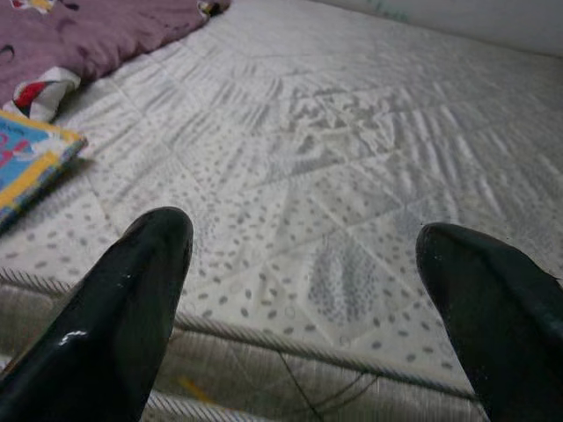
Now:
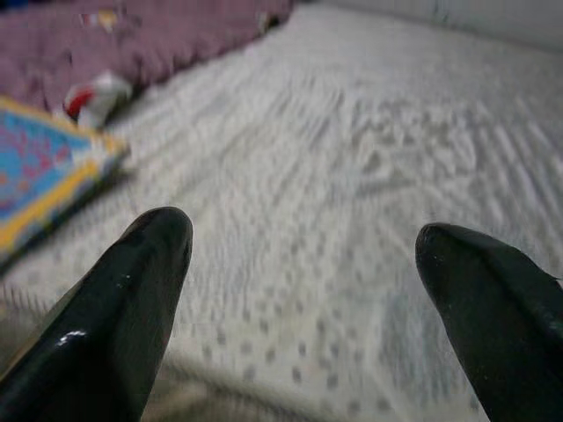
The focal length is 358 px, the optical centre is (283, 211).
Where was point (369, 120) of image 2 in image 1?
[305, 106]
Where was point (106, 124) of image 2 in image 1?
[57, 116]
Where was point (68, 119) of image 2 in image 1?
[19, 113]
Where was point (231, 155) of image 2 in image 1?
[181, 142]
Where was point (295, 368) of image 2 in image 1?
[243, 308]
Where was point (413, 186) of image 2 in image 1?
[340, 163]
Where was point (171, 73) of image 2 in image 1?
[117, 64]
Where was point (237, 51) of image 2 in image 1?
[180, 41]
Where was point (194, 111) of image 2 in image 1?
[143, 101]
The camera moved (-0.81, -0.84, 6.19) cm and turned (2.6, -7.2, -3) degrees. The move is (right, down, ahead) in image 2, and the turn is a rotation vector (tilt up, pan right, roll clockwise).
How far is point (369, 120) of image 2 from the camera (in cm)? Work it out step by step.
Match in image 1: (305, 106)
Lens distortion: small
Corrected for the turn = (305, 106) rotated by (-2.6, 7.2, 3) degrees = (355, 124)
Shift in x = 355 − 369 = -14 px
Pixels from centre = 355 − 283 = 72 px
Depth = (focal length × move right − pixels from centre × move ahead) / shift = (358 × (-0.81) − 72 × 6.19) / (-14) = (-289.98 − 445.68) / (-14) = -735.66 / (-14) = 52.5 cm
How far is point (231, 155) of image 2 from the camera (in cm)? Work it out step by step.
Match in image 1: (181, 142)
Lens distortion: small
Corrected for the turn = (181, 142) rotated by (-2.6, 7.2, 3) degrees = (232, 156)
Shift in x = 232 − 231 = 1 px, too small to triangulate
Estimated depth ≈ 40.4 cm
